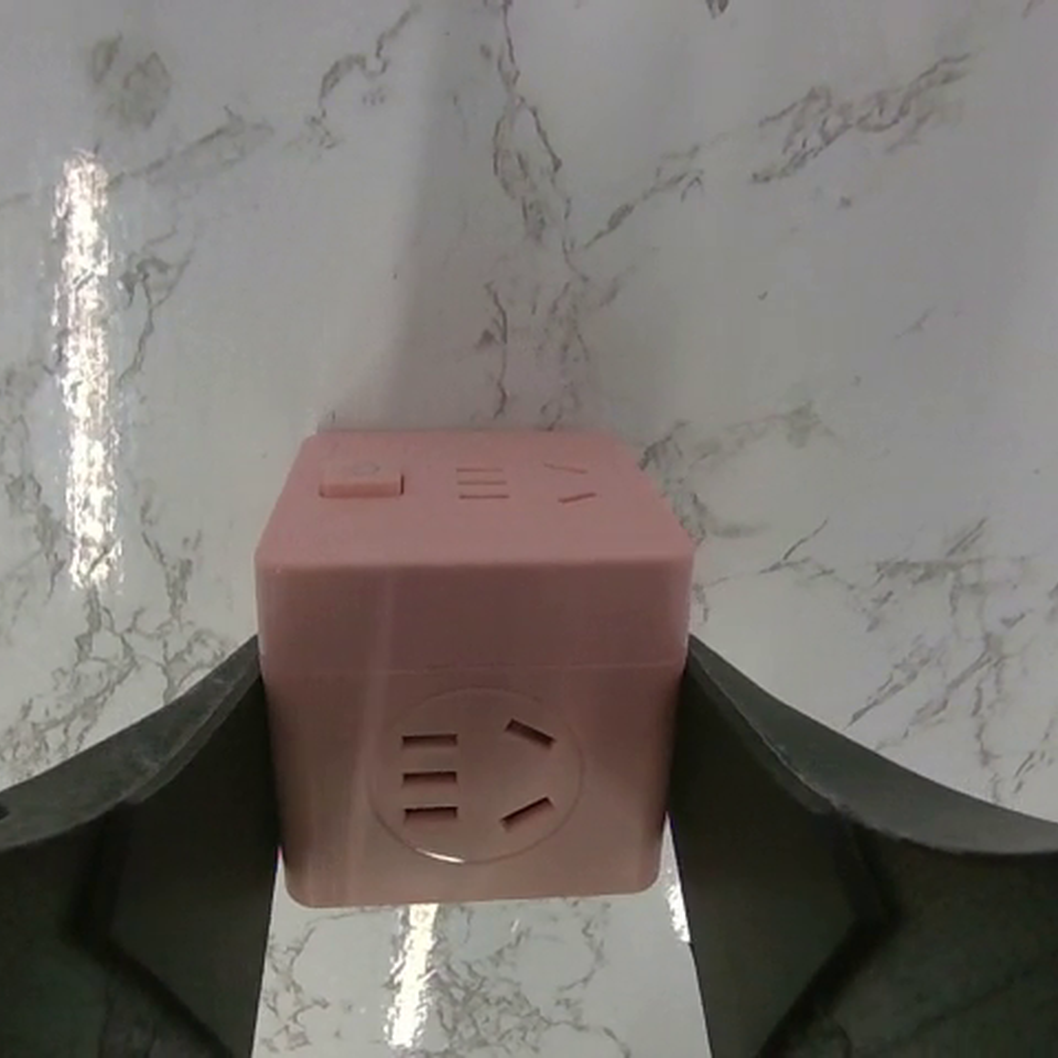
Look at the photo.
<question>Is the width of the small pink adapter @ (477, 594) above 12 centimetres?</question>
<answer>Nope.</answer>
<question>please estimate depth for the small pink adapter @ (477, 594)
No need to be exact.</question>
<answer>About 0.11 metres.</answer>
